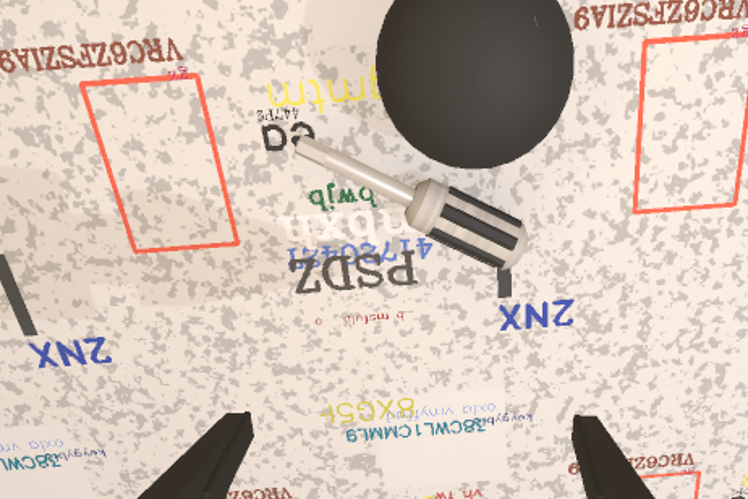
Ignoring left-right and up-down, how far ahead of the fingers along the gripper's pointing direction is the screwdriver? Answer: 8.2 cm
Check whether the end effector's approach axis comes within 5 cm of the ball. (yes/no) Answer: no
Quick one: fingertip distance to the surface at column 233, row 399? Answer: 13.9 cm
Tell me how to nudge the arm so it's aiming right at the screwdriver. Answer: 0.3 cm to the right; 3.0 cm up
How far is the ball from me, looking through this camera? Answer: 15.7 cm
